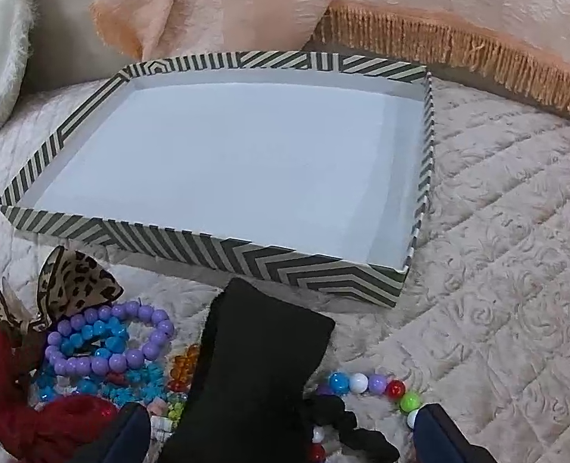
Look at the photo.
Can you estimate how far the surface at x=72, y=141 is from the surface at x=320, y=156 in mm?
252 mm
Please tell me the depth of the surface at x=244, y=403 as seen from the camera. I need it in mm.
118 mm
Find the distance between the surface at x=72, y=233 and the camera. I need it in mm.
238 mm
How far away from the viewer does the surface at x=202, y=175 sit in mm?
273 mm
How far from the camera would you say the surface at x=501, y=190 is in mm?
237 mm
